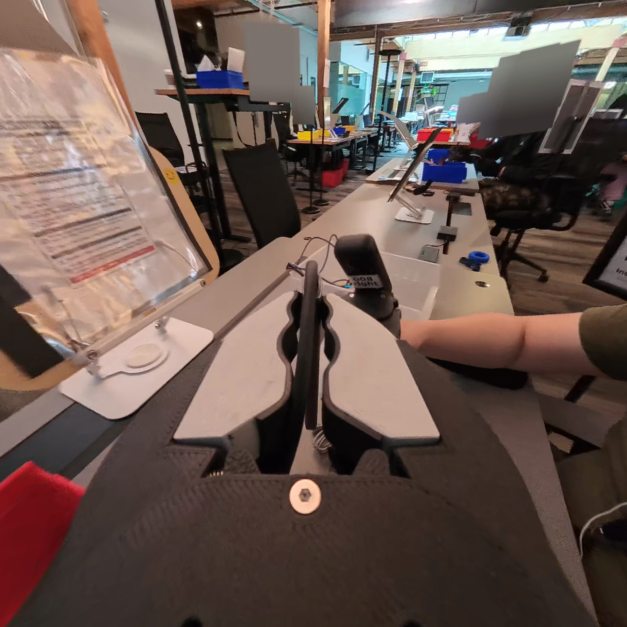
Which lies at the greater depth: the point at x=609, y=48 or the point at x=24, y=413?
Probably the point at x=609, y=48.
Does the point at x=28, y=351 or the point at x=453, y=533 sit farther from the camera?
The point at x=28, y=351 sits farther back.
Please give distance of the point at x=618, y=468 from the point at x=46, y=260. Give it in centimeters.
~73.9 cm
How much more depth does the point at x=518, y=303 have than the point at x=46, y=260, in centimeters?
Around 159.9 cm, I think.
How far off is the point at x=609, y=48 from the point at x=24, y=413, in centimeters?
Roughly 818.0 cm.
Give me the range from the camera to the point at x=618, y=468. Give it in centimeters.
Approximately 33.1 cm.
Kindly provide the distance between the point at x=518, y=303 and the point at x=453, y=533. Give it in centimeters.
Best guess: 236.6 cm.
